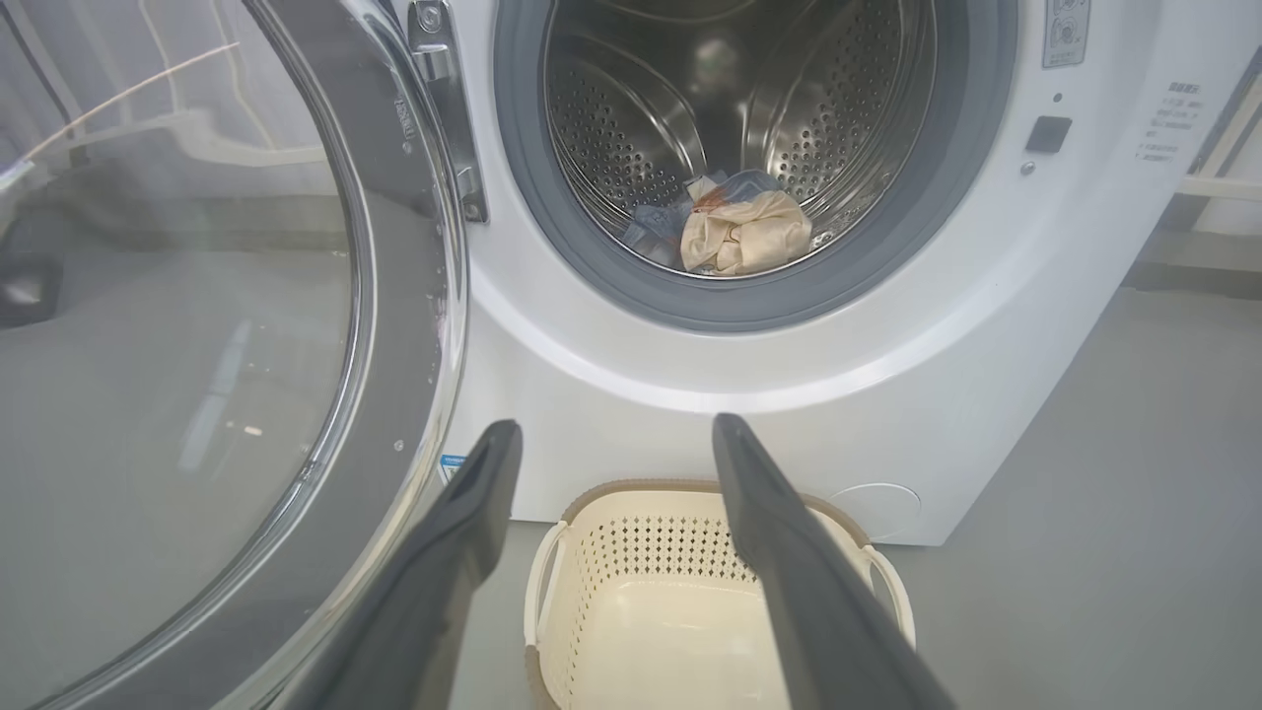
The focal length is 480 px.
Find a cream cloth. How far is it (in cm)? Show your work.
Pixel: (746, 238)
Edge pixels: (680, 246), (810, 223)
Apparent span = sqrt((810 - 680)^2 + (246 - 223)^2) = 132 px
True span ≈ 11.7 cm
Depth = focal length * true span / apparent span = 480 * 11.7 / 132 = 42.5 cm
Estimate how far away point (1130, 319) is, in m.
0.910
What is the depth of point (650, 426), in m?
0.449
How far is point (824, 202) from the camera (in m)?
0.427
